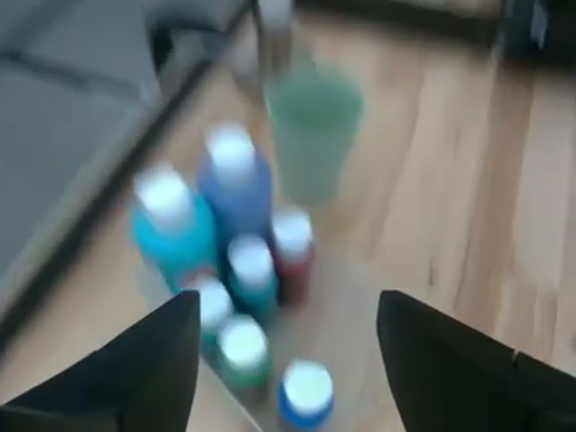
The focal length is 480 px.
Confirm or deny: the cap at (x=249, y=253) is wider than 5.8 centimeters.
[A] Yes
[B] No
[B] No

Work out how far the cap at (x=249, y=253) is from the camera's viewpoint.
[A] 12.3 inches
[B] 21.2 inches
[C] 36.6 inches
[A] 12.3 inches

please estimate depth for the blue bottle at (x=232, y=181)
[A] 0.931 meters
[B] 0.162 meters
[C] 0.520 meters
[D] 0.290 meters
[D] 0.290 meters

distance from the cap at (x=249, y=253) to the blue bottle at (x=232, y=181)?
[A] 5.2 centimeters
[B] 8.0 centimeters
[A] 5.2 centimeters

